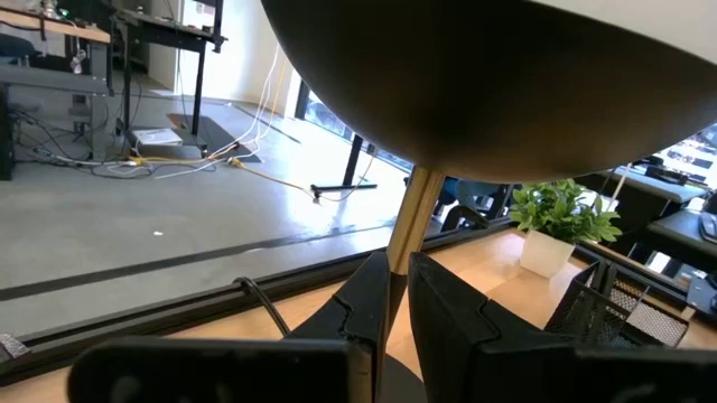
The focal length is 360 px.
camera-to-surface at (562, 329) distance	37.5 centimetres.
distance from the surface at (562, 329) to the surface at (37, 52)	322.3 centimetres.
which farther the surface at (259, 179) or the surface at (444, 345)	The surface at (259, 179).
depth reading for the surface at (511, 144)	9.1 centimetres.
the surface at (156, 55)/the surface at (37, 52) farther from lens	The surface at (156, 55).
camera depth of the surface at (691, 111)	7.8 centimetres.
